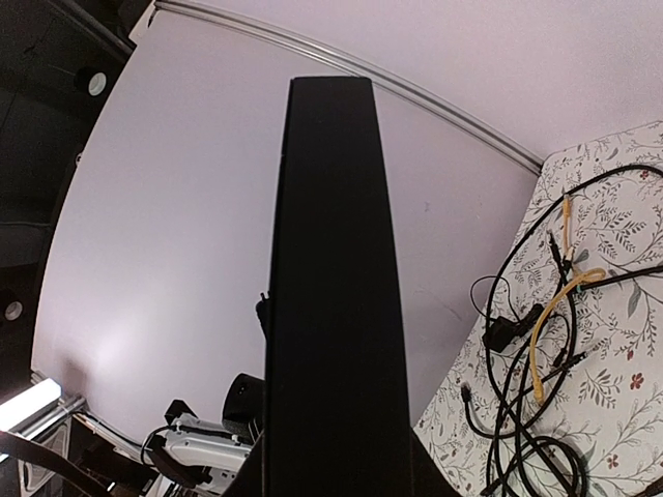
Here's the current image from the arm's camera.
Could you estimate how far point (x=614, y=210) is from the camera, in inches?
Looks like 14.2 in.
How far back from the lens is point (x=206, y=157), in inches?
The depth is 25.7 in.
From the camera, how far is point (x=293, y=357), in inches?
It's roughly 2.4 in from the lens.
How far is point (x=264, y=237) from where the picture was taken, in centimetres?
Its depth is about 66.7 cm.
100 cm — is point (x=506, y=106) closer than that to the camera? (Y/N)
Y
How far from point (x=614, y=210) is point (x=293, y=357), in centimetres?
~48.8 cm
